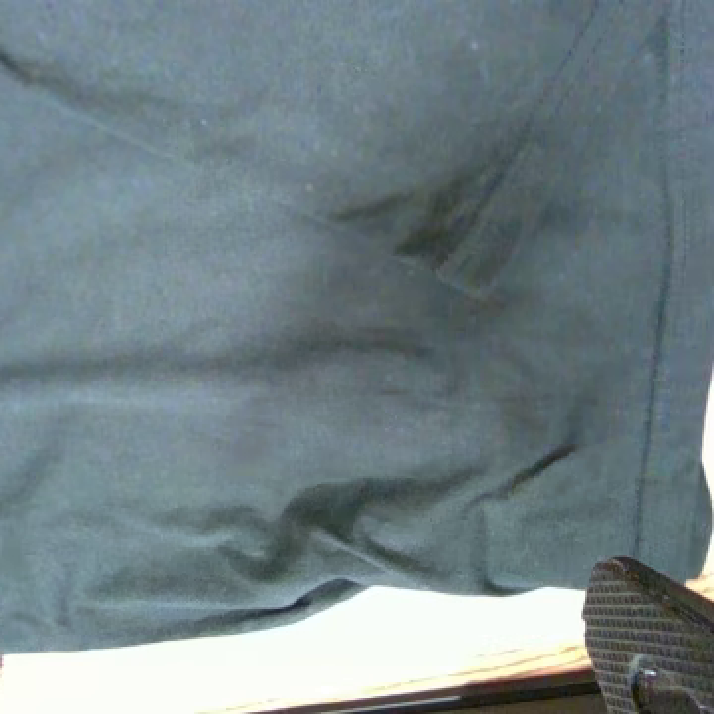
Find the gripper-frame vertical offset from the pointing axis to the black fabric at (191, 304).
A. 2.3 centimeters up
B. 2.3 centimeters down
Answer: B
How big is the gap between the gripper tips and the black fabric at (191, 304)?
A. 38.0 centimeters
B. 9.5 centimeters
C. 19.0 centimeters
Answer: C
